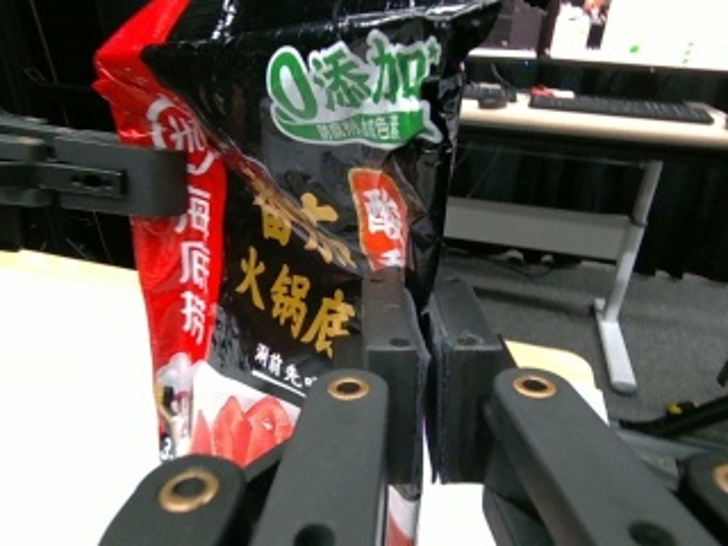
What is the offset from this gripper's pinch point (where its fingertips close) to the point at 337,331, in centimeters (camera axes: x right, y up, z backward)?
(-1.7, -0.9, -2.3)

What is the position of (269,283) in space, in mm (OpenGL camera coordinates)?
(-30, -3, -159)

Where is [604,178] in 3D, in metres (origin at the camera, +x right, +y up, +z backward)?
(0.902, 0.355, -1.845)

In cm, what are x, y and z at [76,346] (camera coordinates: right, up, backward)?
(-25.6, -6.6, -43.9)

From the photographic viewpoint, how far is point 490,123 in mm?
1116

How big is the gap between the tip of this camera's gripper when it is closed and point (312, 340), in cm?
4.3

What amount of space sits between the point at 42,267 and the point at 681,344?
6.227 feet

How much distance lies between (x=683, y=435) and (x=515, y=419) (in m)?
1.533

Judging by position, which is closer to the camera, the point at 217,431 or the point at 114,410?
the point at 217,431

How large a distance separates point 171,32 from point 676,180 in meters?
2.318

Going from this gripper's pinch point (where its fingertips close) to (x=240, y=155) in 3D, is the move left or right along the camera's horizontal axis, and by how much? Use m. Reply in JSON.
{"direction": "left", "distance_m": 0.044}

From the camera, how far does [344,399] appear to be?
68 mm

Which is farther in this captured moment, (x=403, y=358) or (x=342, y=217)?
(x=342, y=217)

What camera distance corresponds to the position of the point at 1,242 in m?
0.191

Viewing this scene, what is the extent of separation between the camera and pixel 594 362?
1.596 metres

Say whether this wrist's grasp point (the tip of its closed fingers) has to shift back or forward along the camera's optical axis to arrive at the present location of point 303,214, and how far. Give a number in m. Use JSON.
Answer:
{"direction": "forward", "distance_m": 0.020}

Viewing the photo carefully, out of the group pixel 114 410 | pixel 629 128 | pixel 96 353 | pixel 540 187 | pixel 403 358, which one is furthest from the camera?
pixel 540 187

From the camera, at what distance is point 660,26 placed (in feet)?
4.020

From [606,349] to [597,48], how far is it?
3.026 feet

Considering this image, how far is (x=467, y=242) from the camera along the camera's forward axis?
224.3 centimetres

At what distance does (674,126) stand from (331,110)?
1.312m

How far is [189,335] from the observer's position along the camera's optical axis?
18.3cm

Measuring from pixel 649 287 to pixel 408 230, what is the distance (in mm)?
2336

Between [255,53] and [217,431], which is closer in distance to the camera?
[255,53]

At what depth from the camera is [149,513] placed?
0.051 meters

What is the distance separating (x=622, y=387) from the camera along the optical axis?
146.4 centimetres

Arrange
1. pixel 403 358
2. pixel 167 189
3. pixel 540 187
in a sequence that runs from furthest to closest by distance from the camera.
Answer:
pixel 540 187, pixel 167 189, pixel 403 358
